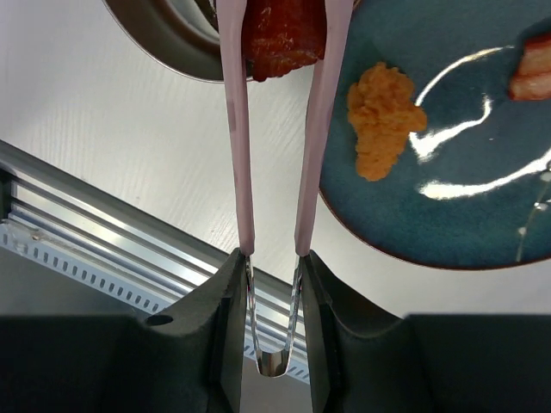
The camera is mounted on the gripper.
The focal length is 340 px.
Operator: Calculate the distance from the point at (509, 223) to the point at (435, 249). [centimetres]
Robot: 5.1cm
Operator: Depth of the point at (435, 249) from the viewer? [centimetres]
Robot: 24.7cm
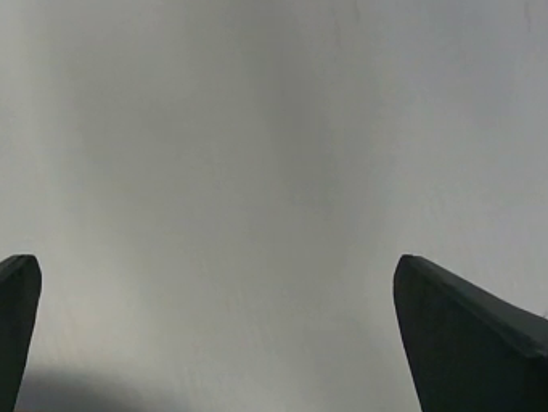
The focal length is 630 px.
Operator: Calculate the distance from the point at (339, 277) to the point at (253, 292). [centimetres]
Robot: 4.2cm
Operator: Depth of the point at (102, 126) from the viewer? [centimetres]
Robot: 29.4cm
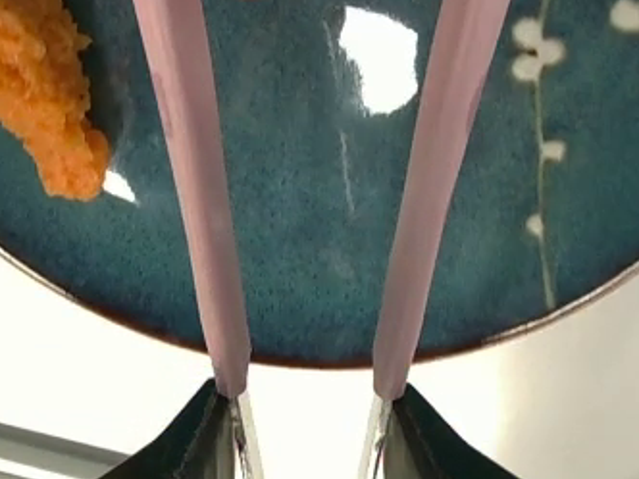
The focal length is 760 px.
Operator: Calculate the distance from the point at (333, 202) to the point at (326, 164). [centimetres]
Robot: 1.1cm
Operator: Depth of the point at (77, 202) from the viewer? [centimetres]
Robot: 20.6cm
